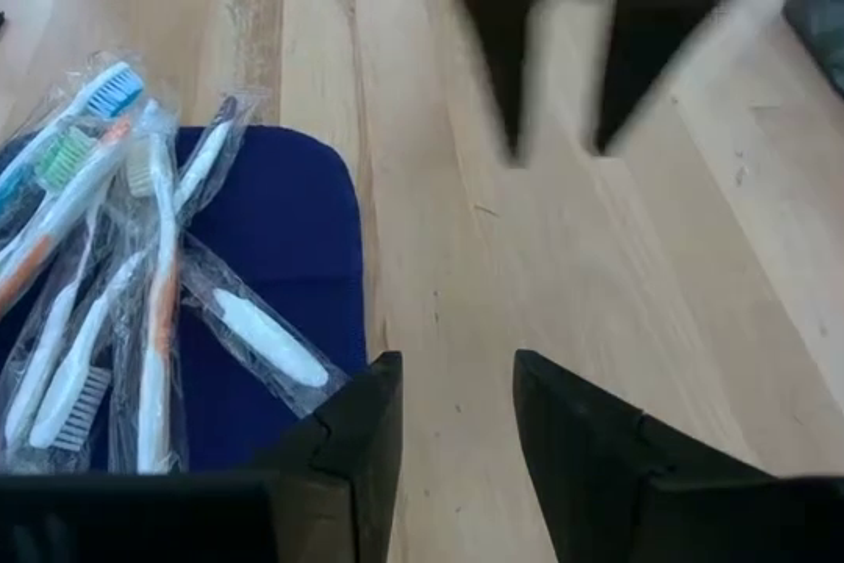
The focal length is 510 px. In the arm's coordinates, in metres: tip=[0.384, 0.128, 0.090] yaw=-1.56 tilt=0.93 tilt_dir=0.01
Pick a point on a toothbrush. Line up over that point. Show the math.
Toothbrush: at (77, 391)
Where the gripper would land: (432, 470)
Offset right in the picture ≈ -0.127 m
Offset up in the picture ≈ 0.020 m
Picture right, in the arm's axes = (cos(yaw), sin(yaw)) = (cos(-1.56), sin(-1.56)) = (0.011, -1.000)
Picture up, in the arm's axes = (-sin(yaw), cos(yaw)) = (1.000, 0.011)
Move = offset right * picture right + offset up * picture up = -0.127 * (0.011, -1.000) + 0.020 * (1.000, 0.011) = (0.019, 0.127) m
Target = tip + move = (0.384, 0.128) + (0.019, 0.127) = (0.403, 0.255) m
Length of the move = sqrt(0.019^2 + 0.127^2) = 0.128 m
Lined up already (within 0.02 m)? 0.128 >= 0.02, so no
